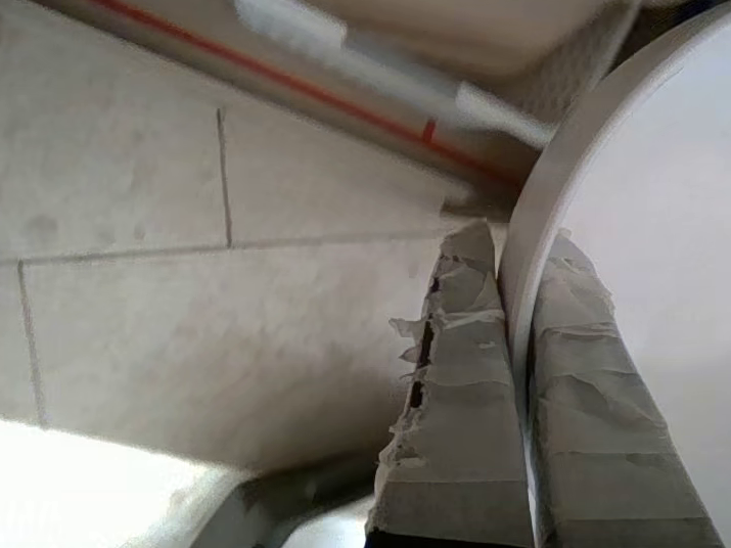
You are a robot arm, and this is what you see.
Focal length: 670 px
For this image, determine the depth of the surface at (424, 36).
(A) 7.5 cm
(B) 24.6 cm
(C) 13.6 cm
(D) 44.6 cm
D
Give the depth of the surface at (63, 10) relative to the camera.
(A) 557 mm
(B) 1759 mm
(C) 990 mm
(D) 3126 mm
A
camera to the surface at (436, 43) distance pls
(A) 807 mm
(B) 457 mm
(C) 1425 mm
B
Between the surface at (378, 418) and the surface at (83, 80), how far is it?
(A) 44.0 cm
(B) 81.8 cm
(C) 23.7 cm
A
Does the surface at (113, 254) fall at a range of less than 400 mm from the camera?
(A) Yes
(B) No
B
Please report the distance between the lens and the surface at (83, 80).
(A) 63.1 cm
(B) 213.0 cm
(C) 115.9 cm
A
